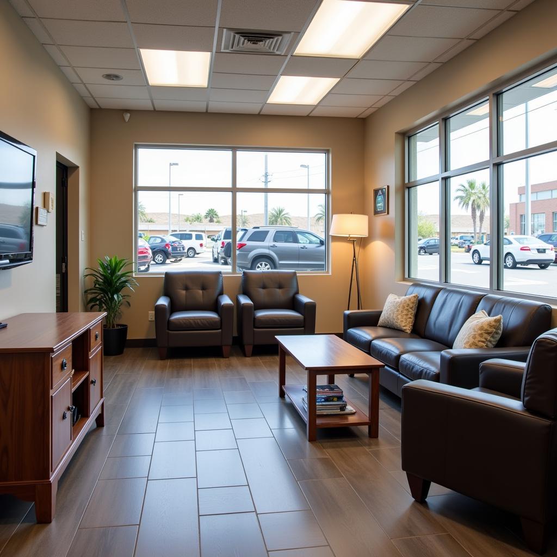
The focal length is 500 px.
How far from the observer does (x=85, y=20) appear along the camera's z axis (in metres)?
3.50

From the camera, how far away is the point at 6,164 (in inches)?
109

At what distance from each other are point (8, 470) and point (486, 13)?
3.83 meters

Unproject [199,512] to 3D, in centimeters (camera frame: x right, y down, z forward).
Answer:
(-33, 99, 214)

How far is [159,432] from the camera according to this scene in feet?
10.2

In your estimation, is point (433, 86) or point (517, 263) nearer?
point (517, 263)

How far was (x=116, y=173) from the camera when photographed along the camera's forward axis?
19.0 feet

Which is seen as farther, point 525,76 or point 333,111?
point 333,111

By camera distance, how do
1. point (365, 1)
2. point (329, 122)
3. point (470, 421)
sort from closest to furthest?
point (470, 421) < point (365, 1) < point (329, 122)

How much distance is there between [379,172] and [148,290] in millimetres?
3025

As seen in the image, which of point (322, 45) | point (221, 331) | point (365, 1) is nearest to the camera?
point (365, 1)

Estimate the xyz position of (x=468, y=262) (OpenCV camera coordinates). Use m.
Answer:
(1.64, -0.13, 4.34)

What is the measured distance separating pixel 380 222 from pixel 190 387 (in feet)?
9.68

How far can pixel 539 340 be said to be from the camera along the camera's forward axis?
186 centimetres

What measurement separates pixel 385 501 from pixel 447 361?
0.95 meters

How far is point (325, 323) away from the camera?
627 cm

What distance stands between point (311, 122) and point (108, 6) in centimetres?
325

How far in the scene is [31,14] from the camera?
3402mm

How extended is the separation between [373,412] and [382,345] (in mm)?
940

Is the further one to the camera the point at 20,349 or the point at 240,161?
the point at 240,161

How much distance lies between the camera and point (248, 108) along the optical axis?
5.72 m

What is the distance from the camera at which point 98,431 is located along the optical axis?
3.12 m

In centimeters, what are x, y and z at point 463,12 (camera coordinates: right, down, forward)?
(124, -179, 338)
